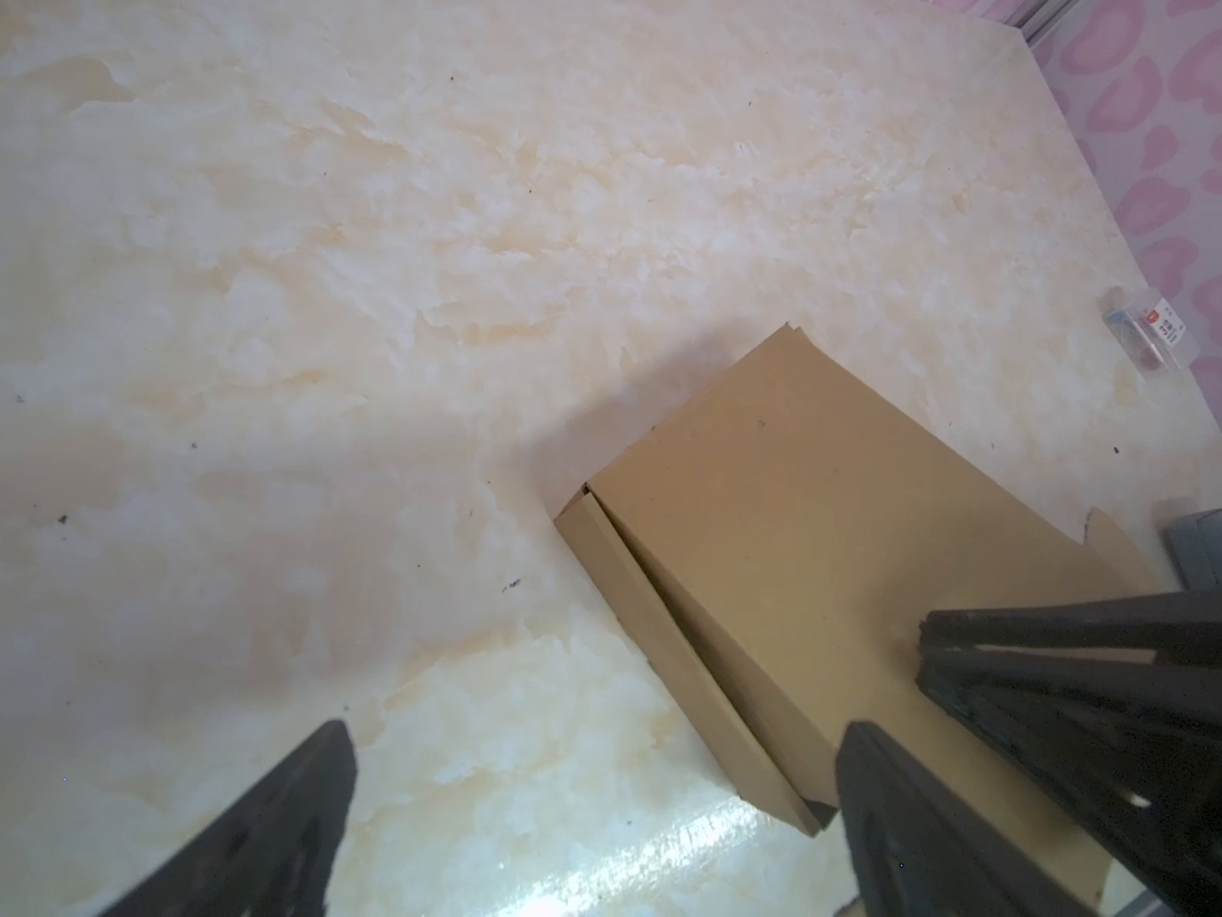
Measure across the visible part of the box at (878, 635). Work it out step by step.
Real span ≈ 16.6 cm
Endpoints: (756, 805), (991, 481)
Span in the image = √((991 − 756)² + (805 − 481)²) = 400 px
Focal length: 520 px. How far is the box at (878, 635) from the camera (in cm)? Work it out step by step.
Depth = focal length × real span ÷ span in the image = 520 × 16.6 ÷ 400 = 21.6 cm
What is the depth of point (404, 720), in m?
0.208
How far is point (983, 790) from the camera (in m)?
0.163
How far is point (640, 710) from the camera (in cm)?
23.9
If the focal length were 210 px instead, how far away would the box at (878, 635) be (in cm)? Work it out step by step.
Depth = focal length × real span ÷ span in the image = 210 × 16.6 ÷ 400 = 8.7 cm
